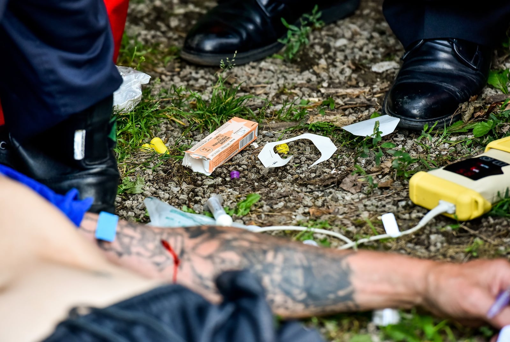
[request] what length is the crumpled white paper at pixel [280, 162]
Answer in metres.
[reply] 0.14 m.
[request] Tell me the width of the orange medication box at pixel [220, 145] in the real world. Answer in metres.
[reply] 0.06 m.
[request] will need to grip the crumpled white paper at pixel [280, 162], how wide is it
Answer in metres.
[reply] 0.06 m.
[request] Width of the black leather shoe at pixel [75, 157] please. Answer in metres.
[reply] 0.13 m.
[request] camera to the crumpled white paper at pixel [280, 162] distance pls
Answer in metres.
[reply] 1.39 m.
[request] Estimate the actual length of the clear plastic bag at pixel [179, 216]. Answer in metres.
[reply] 0.18 m.
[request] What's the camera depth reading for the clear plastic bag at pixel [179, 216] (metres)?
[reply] 1.21 m.
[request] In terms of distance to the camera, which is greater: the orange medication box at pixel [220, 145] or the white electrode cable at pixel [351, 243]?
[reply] The orange medication box.
